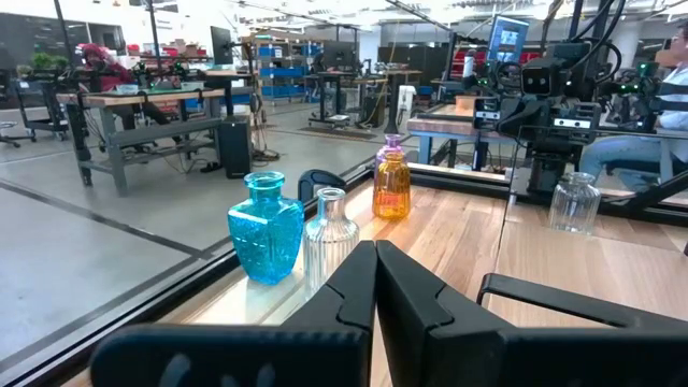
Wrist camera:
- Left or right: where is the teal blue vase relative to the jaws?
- left
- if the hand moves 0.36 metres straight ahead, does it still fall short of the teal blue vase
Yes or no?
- no
